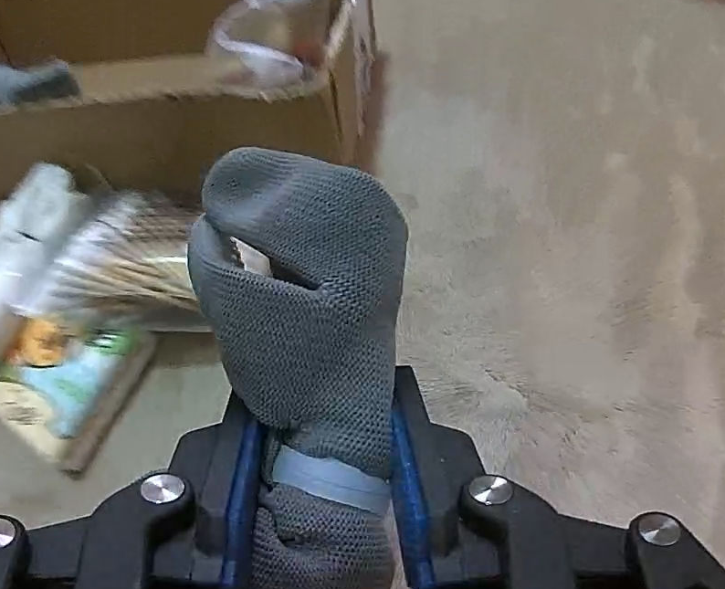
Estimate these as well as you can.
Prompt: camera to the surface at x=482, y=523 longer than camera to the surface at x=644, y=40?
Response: no

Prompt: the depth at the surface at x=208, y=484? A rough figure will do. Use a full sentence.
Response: The estimated depth of the surface at x=208, y=484 from the camera is 9 centimetres.

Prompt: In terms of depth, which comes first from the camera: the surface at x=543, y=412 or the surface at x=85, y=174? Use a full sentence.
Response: Of the surface at x=543, y=412 and the surface at x=85, y=174, the shallower in depth is the surface at x=543, y=412.

